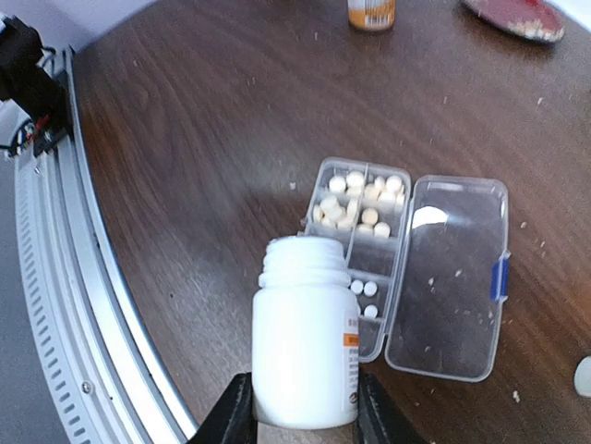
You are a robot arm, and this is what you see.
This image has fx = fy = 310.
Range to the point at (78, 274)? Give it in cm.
That's 23.2 centimeters.
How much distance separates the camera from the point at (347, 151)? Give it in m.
It's 0.242 meters away.
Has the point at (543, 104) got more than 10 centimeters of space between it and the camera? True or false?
true
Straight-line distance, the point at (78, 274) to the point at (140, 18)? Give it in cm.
About 44.6 centimeters, straight-line.
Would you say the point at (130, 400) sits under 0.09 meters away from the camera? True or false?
false
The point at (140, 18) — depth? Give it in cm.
Its depth is about 41.9 centimeters.
